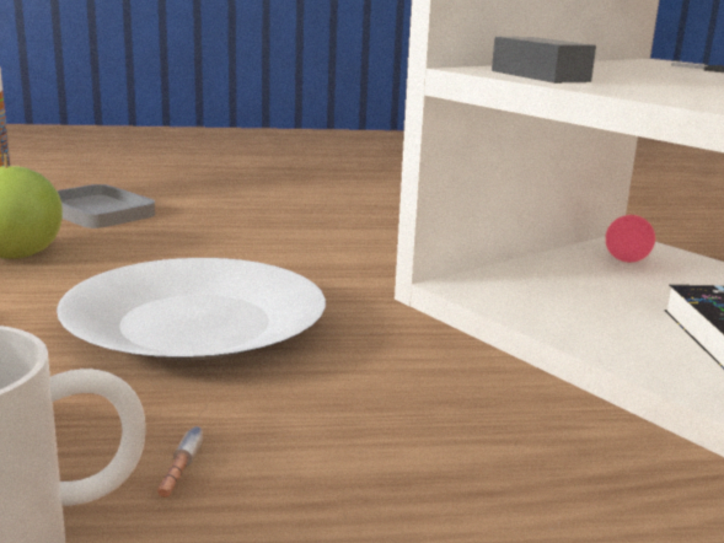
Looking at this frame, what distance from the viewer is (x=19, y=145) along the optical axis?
44.29 inches

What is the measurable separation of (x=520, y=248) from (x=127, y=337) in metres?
0.33

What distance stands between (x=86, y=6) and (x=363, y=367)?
0.94 metres

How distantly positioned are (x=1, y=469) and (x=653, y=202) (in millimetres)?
833

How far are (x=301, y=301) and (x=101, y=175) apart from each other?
497mm

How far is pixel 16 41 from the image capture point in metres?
1.23

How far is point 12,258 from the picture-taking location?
685 millimetres

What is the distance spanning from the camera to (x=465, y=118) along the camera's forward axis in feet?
1.99

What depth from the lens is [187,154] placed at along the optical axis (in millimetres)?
1116

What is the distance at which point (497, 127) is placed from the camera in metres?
0.63

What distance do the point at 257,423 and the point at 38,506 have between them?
151mm

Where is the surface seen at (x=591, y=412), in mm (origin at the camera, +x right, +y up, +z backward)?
(134, -82, -485)

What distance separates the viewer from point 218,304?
1.990 ft

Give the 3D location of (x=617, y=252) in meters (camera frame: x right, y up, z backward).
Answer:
(0.210, 0.016, -0.682)

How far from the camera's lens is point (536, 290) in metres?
0.62

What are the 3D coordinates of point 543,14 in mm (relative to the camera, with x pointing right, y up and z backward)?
(138, 195, -628)

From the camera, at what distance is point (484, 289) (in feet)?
2.03

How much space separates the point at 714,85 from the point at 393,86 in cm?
82.8
